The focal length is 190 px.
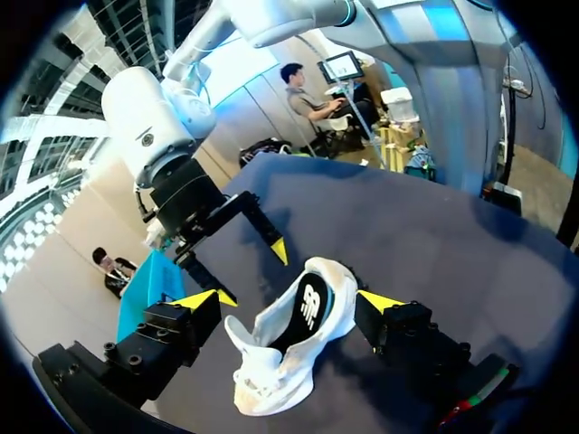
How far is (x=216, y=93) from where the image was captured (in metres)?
1.431

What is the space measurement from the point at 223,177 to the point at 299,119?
1159 millimetres

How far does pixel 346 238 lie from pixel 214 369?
1.330 feet

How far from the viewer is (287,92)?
5.379ft

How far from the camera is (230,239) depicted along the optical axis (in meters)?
0.596

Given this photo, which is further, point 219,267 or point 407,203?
point 219,267

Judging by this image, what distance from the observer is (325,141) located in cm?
211.6

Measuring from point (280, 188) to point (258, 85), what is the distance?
1.740 m

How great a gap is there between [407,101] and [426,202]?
5.388ft

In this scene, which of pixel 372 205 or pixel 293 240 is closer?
pixel 372 205

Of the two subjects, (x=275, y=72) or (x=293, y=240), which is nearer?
(x=293, y=240)

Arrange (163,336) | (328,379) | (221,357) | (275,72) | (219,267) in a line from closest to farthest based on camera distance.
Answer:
(163,336), (328,379), (221,357), (219,267), (275,72)

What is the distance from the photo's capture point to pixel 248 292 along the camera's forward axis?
1.345ft

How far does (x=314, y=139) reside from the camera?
7.452ft

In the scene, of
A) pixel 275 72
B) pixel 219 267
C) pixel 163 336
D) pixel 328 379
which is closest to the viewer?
pixel 163 336

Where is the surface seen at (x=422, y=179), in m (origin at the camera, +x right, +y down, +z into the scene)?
(0.299, -0.093, 0.339)

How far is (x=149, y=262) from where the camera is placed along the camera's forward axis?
1.945 feet

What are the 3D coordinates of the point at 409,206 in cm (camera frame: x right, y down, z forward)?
(24.1, -3.0, 32.4)

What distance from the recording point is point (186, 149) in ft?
0.666

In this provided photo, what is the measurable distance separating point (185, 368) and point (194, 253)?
390mm

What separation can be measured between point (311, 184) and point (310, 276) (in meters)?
0.358

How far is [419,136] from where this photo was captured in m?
1.446

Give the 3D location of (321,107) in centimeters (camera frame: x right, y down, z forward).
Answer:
(34.8, -118.0, 169.7)
